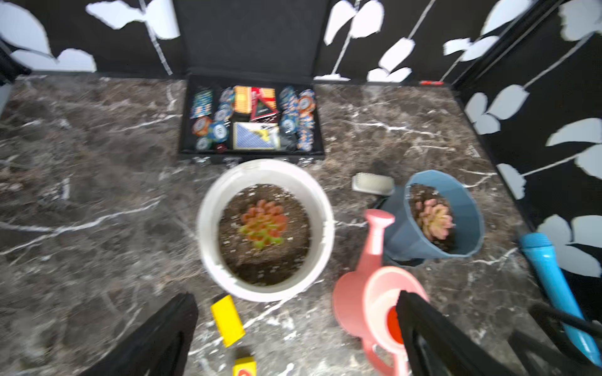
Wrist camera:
the succulent at [264, 220] lateral offset from jaws (mm) = 42 to the left
lateral move to align with the pink watering can (mm) = 92 to the right
left or right from the gripper to the wide round white plastic pot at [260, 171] = left
